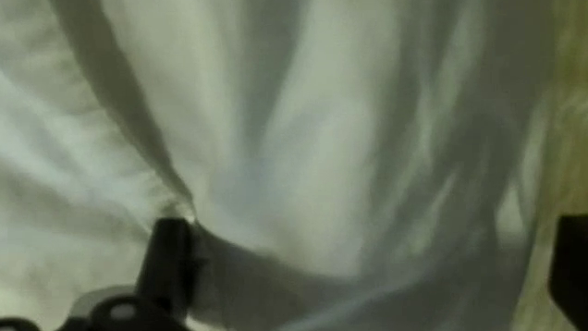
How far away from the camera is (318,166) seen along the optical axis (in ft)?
0.443

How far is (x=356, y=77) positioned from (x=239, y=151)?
0.027 meters

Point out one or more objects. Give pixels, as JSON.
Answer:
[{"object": "pillowcase hem", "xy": [49, 39]}]

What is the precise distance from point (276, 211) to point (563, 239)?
0.068m

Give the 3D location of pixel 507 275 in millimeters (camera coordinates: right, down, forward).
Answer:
(48, 25, 158)

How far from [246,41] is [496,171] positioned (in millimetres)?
62

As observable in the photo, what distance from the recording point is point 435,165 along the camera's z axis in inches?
5.55

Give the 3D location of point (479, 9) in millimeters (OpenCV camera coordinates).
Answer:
(35, -30, 132)

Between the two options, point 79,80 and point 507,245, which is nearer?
point 79,80

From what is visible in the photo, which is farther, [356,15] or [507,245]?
[507,245]

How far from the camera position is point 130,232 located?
15.1 cm

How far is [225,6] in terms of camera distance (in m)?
0.118

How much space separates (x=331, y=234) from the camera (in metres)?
0.142

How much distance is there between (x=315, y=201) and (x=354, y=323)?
34mm

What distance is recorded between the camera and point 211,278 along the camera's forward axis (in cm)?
15.1

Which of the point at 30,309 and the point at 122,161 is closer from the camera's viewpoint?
the point at 122,161

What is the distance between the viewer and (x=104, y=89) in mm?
128

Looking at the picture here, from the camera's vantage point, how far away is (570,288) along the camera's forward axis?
157 millimetres
